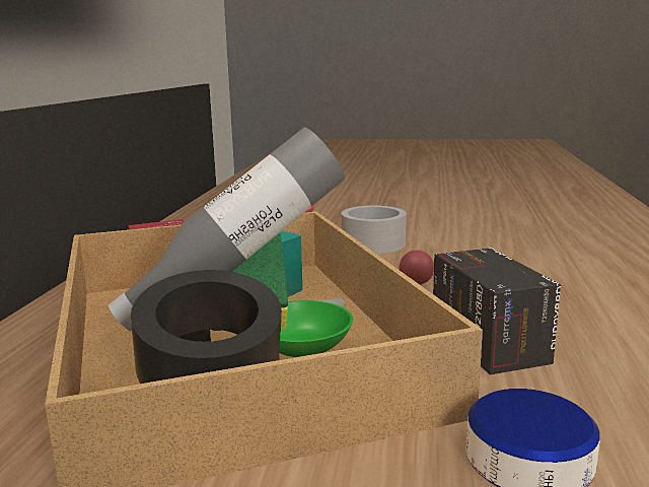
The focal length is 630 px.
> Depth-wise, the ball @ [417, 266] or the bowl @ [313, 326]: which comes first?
bowl
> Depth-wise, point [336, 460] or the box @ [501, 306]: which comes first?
point [336, 460]
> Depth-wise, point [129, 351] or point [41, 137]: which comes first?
point [129, 351]
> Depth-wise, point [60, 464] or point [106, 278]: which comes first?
point [60, 464]
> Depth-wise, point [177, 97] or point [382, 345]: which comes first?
point [382, 345]
